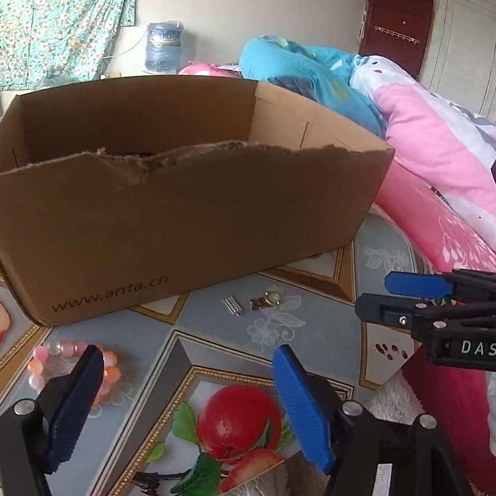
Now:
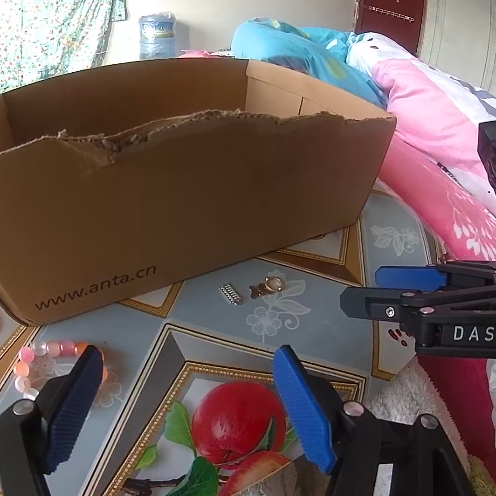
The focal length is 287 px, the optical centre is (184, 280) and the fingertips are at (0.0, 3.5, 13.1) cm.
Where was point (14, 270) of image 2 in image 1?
[40, 272]
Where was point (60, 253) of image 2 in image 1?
[85, 260]
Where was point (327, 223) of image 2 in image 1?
[324, 243]
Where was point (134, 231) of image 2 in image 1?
[154, 244]
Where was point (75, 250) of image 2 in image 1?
[99, 257]
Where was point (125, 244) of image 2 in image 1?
[144, 254]
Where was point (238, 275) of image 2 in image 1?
[240, 289]
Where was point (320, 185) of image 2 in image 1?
[320, 209]
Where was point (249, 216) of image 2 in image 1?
[256, 235]
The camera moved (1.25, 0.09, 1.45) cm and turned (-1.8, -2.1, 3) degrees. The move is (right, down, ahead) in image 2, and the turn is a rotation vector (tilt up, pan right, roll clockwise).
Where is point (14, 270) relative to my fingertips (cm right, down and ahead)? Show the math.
Match in image 1: (40, 272)
Lens distortion: too large to triangulate
Depth: about 12.3 cm
Right of the camera: about -8.3 cm
Down from the camera: about -0.5 cm
Offset = (right, down, depth) - fingertips = (-8.3, -0.5, 12.3) - (0.0, 3.5, 13.1) = (-8.3, -4.0, -0.8) cm
Would the fingertips close on that exact spot? no
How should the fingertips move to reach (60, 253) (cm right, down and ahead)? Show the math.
Match in image 1: (85, 260)
Lens distortion: too large to triangulate
Depth: about 12.9 cm
Right of the camera: about -6.0 cm
Down from the camera: about -1.3 cm
Offset = (right, down, depth) - fingertips = (-6.0, -1.3, 12.9) - (0.0, 3.5, 13.1) = (-6.0, -4.8, -0.2) cm
Would the fingertips close on that exact spot? no
